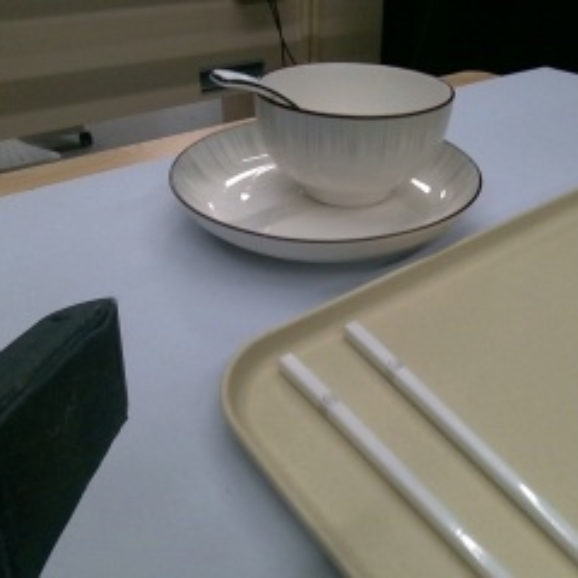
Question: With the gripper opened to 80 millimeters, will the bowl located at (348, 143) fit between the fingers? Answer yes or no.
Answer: No.

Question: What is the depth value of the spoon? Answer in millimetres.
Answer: 254 millimeters.

